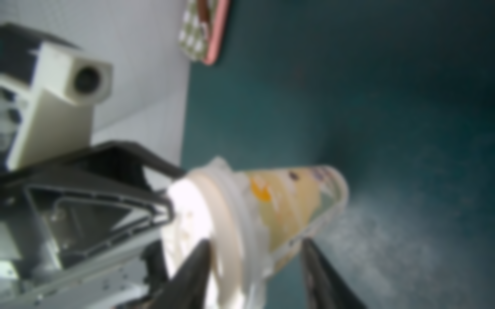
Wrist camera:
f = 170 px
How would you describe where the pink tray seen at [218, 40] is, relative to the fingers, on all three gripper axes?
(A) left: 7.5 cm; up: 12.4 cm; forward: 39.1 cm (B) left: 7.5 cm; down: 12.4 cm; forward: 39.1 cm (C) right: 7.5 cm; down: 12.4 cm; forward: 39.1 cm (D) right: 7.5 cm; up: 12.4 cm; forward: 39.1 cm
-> A
